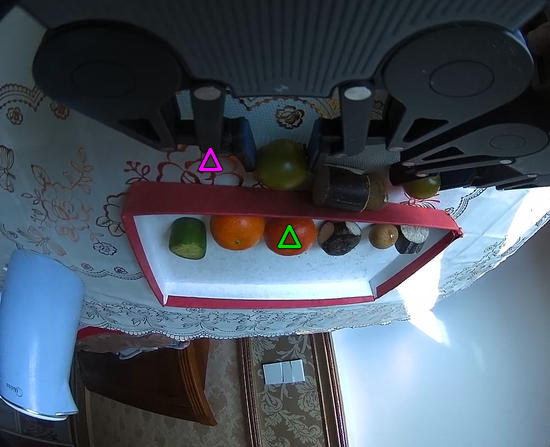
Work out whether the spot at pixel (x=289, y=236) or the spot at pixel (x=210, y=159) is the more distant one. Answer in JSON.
{"answer": "spot at pixel (x=289, y=236)"}
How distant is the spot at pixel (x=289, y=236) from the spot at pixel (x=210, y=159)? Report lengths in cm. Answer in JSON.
{"answer_cm": 8.4}
